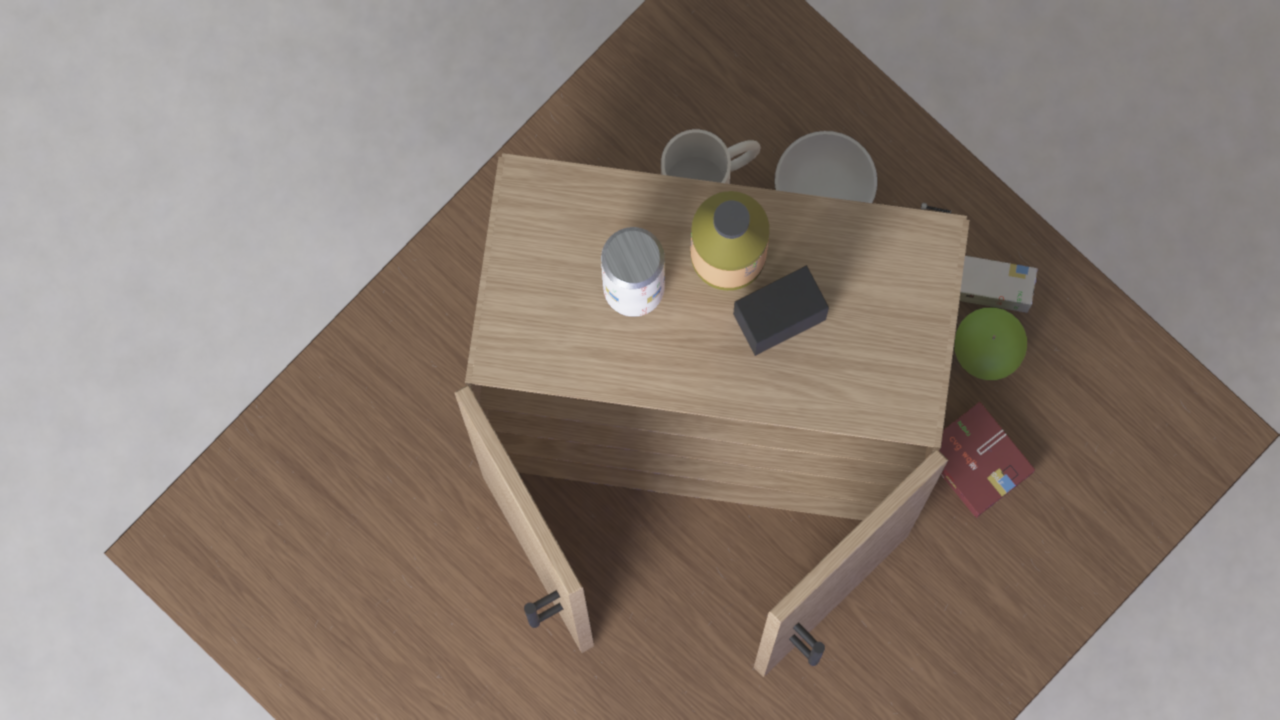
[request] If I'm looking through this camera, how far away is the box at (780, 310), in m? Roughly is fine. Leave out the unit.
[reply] 3.2
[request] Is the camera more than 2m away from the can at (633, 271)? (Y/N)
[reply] Y.
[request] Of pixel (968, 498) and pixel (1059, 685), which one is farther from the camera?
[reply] pixel (1059, 685)
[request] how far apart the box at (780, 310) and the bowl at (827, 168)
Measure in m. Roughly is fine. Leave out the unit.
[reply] 0.7
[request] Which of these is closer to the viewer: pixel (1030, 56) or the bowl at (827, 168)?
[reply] bowl at (827, 168)
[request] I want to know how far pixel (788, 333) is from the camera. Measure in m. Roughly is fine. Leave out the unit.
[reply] 3.2
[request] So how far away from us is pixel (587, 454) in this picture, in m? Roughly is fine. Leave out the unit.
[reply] 3.7
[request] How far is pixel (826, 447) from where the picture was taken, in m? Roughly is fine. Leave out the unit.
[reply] 3.4
